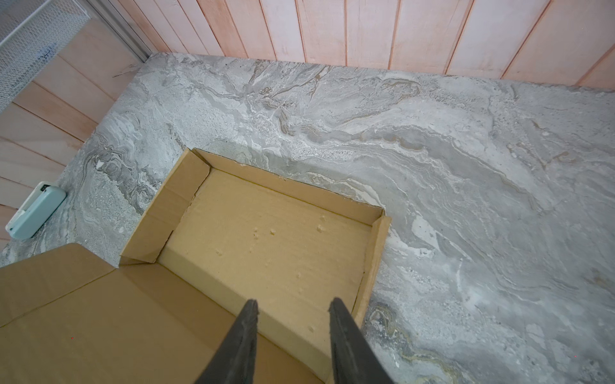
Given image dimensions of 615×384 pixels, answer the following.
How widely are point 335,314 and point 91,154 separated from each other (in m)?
0.604

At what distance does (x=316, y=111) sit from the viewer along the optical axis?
34.2cm

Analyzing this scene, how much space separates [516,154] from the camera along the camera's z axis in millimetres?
241

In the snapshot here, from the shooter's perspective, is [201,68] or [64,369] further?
[201,68]

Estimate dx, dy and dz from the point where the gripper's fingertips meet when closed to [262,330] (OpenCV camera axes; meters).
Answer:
(-0.032, 0.100, 0.149)

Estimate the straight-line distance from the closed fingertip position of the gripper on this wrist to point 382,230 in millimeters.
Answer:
138

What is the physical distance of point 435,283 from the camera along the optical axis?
21.7 cm

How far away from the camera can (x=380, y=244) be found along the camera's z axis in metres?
0.197

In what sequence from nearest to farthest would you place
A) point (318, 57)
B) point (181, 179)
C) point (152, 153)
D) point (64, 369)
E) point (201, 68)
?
point (64, 369), point (181, 179), point (318, 57), point (152, 153), point (201, 68)

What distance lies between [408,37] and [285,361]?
0.401m

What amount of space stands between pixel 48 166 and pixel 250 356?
2.333ft

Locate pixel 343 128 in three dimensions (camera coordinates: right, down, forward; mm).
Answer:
(76, -82, 316)

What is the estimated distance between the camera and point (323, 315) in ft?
0.763

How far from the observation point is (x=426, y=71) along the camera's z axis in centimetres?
31.9

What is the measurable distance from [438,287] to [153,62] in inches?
27.94

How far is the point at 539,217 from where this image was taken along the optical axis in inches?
8.44

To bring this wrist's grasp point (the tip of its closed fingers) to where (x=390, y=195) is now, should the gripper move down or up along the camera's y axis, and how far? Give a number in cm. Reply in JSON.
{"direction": "up", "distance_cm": 4.2}

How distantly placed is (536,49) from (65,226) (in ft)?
2.469

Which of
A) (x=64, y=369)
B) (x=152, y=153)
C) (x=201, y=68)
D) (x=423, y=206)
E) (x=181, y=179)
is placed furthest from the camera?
(x=201, y=68)

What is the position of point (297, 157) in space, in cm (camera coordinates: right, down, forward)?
(0.7, -4.2, 32.0)

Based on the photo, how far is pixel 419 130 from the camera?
0.283m

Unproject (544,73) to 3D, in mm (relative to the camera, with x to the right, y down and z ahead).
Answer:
(305, -130, 261)

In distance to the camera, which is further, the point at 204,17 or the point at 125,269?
the point at 204,17

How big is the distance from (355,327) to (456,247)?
212 mm

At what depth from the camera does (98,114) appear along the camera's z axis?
0.557 metres

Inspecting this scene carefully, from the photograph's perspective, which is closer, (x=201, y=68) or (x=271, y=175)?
(x=271, y=175)

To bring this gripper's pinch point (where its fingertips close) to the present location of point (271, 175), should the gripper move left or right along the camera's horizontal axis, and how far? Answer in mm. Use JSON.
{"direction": "left", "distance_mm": 25}
